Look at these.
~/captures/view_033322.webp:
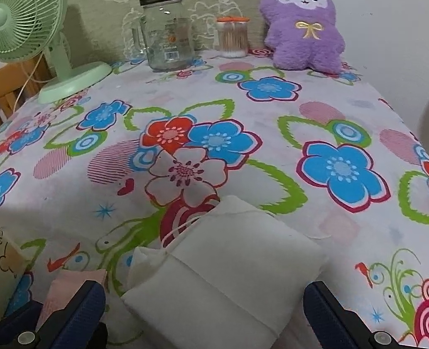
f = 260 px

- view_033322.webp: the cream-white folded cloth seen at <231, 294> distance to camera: 10.4 centimetres.
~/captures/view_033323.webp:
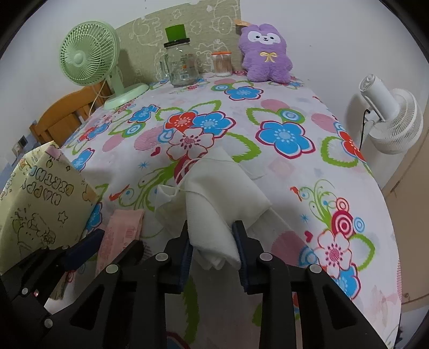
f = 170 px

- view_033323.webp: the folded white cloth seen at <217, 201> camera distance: 10.7 centimetres.
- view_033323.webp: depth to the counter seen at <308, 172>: 15.9 centimetres.
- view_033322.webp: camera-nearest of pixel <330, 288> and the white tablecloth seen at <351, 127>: Pixel <330, 288>.
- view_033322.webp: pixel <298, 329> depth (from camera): 10.6 centimetres.
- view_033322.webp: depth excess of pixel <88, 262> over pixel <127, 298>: 4.0 centimetres.
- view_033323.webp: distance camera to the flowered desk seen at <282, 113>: 24.1 centimetres.
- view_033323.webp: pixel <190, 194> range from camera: 10.3 centimetres.
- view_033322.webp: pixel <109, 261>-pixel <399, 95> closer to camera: Pixel <109, 261>.
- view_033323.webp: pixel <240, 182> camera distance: 12.4 centimetres.
